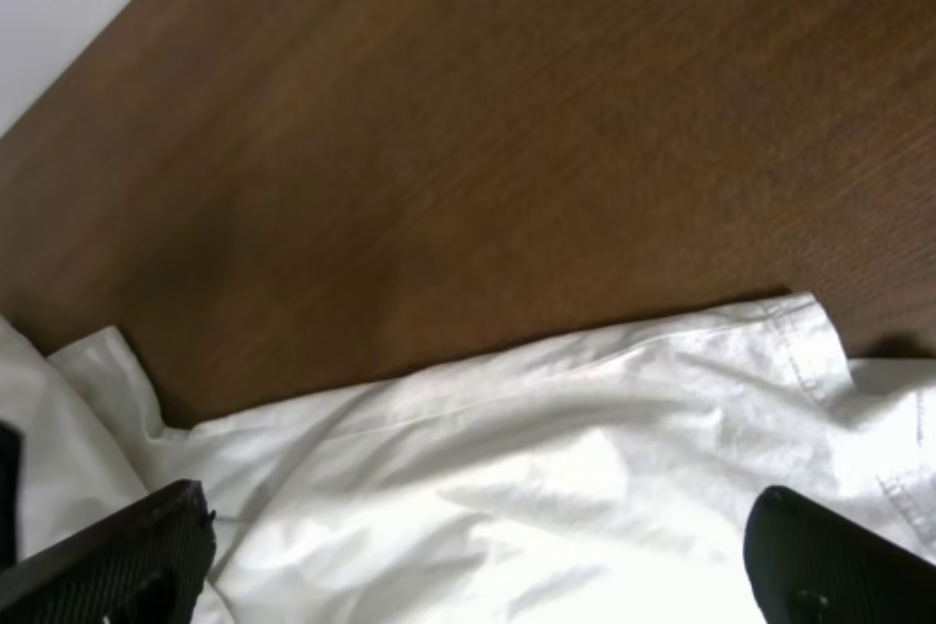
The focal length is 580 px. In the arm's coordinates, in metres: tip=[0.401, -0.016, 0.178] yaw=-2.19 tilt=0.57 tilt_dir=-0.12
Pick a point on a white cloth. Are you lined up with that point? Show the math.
White cloth: pixel (522, 484)
Spot straight below the gripper: (595, 404)
Error right in the image: about -0.035 m
Error up in the image: about -0.040 m
Image right, in the arm's axes = (cos(yaw), sin(yaw)) = (cos(-2.19), sin(-2.19)) = (-0.580, -0.814)
Image up, in the arm's axes = (-sin(yaw), cos(yaw)) = (0.814, -0.580)
Move = error right * image right + error up * image up = -0.035 * (-0.580, -0.814) + (-0.040) * (0.814, -0.580) = (-0.012, 0.052) m
Target = tip + move = (0.401, -0.016) + (-0.012, 0.052) = (0.389, 0.036) m
Distance to move = sqrt((-0.012)^2 + 0.052^2) = 0.053 m
Lined up (within 0.02 m)? 0.053 >= 0.02, so no
